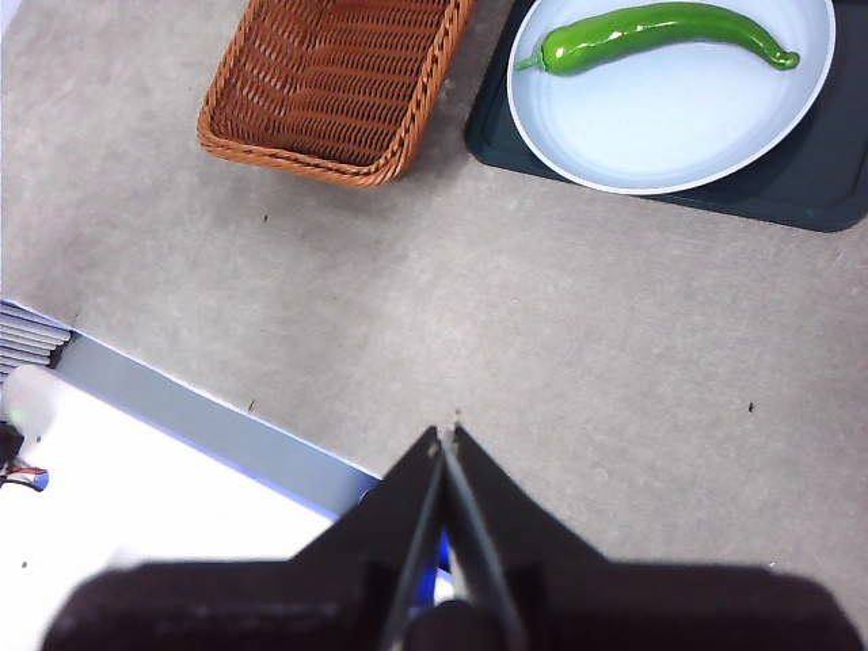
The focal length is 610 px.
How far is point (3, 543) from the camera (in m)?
0.541
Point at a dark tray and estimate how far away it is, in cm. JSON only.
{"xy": [809, 183], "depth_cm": 37.3}
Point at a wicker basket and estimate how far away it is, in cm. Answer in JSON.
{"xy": [323, 88], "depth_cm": 52.3}
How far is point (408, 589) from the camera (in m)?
0.083
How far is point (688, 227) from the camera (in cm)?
39.5
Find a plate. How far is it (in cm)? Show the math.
Pixel: (670, 118)
Edge pixels: (509, 97), (815, 97)
Span in pixels = 815 - 509 = 306 px
Physical span: about 18.8 cm
Distance = focal length * physical span / span in pixels = 610 * 18.8 / 306 = 37.5 cm
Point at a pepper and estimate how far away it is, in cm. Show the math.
Pixel: (586, 44)
Edge pixels: (543, 39), (770, 34)
Span in pixels = sqrt((770 - 543)^2 + (39 - 34)^2) = 227 px
Physical span: about 14.2 cm
Distance = focal length * physical span / span in pixels = 610 * 14.2 / 227 = 38.2 cm
